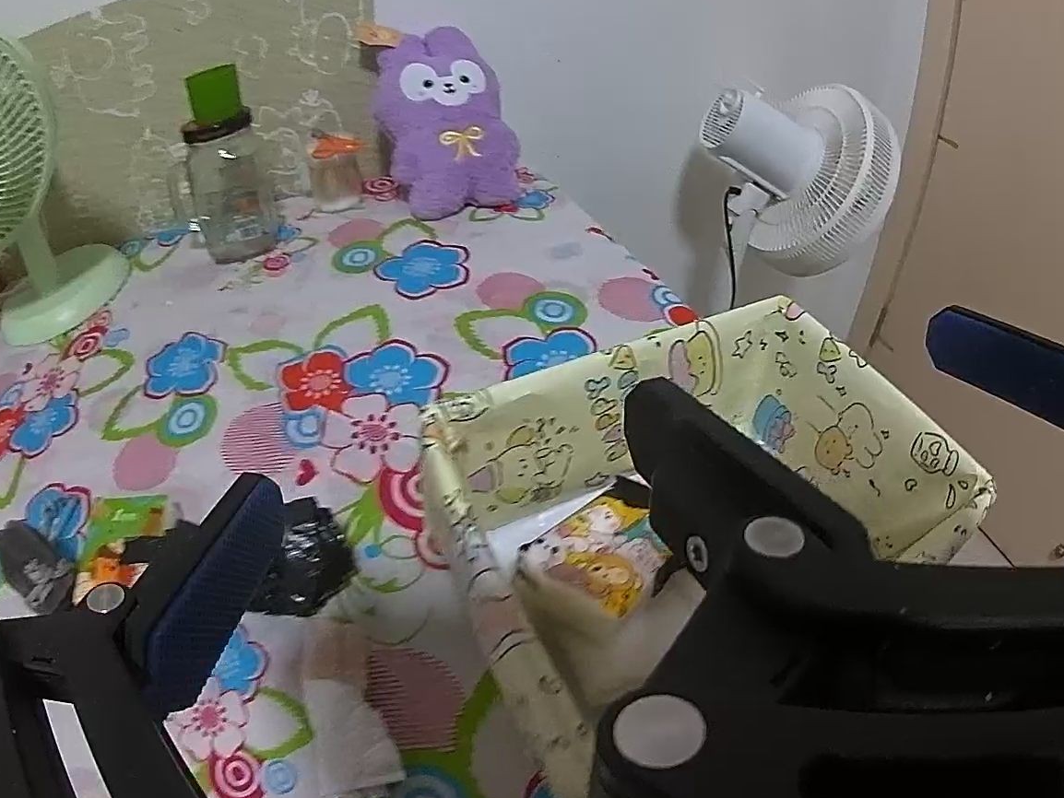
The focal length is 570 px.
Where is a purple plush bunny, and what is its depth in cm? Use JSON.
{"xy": [435, 103], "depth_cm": 54.3}
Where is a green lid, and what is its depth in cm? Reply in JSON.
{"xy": [215, 99], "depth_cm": 43.5}
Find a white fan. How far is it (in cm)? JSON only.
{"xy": [814, 157], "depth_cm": 66.5}
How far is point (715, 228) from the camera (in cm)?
94.5
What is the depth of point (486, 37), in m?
0.628
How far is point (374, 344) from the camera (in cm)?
40.5
